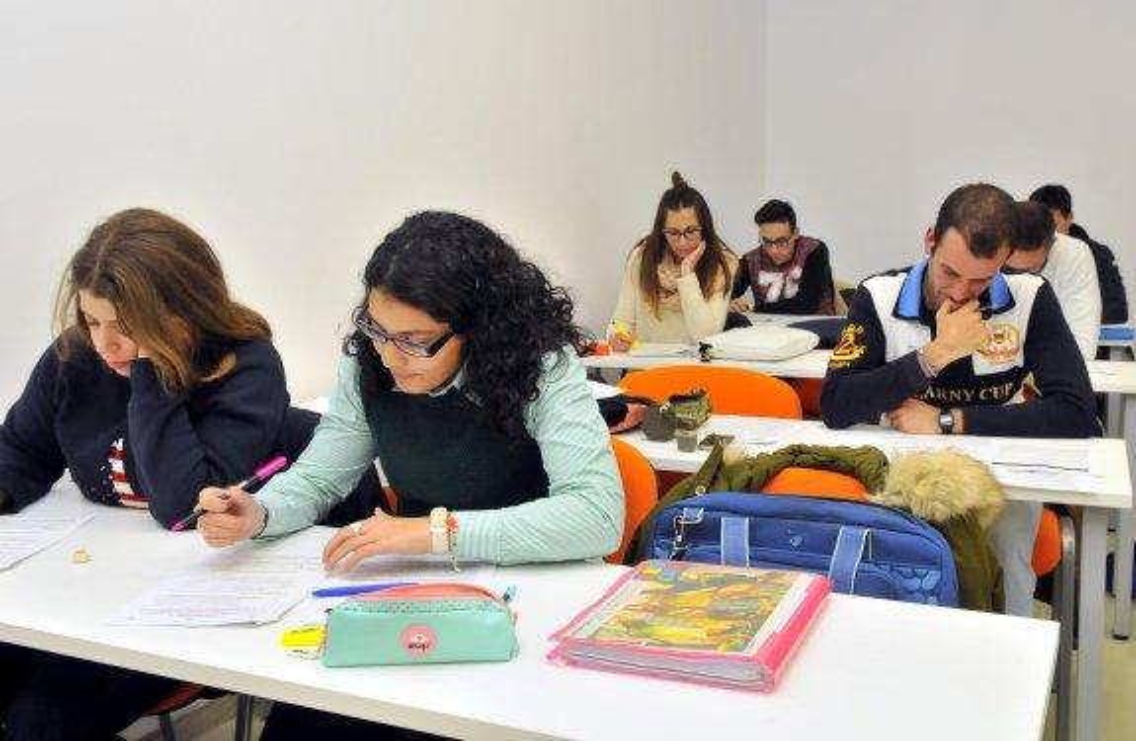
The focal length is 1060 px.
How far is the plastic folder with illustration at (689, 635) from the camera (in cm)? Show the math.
Opposite edges: (548, 657), (830, 582)
Physical size ~ 34.2 cm
Size in pixels = sqrt((830 - 548)**2 + (657 - 582)**2) = 292 px
Depth = focal length * physical size / size in pixels = 1060 * 34.2 / 292 = 124.2 cm
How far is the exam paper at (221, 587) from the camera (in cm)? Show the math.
Opposite edges: (121, 621), (317, 555)
Physical size ~ 29.2 cm
Size in pixels = sqrt((317 - 121)**2 + (621 - 555)**2) = 207 px
Depth = focal length * physical size / size in pixels = 1060 * 29.2 / 207 = 149.5 cm
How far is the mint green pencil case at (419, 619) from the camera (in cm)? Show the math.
Opposite edges: (324, 627), (516, 621)
Physical size ~ 22.2 cm
Size in pixels = sqrt((516 - 324)**2 + (627 - 621)**2) = 192 px
Depth = focal length * physical size / size in pixels = 1060 * 22.2 / 192 = 122.6 cm
